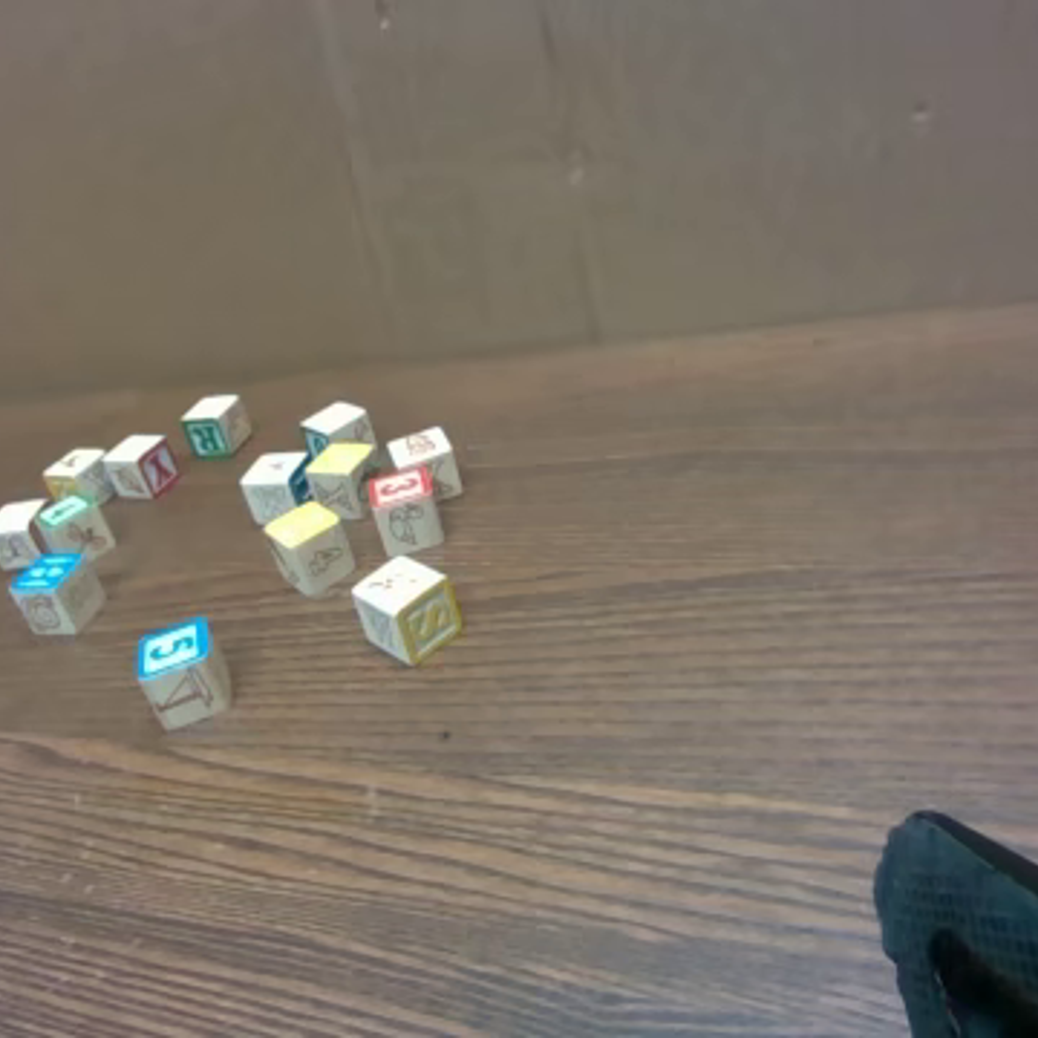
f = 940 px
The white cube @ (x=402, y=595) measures 0.042m across.
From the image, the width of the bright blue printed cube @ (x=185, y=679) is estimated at 0.034m.
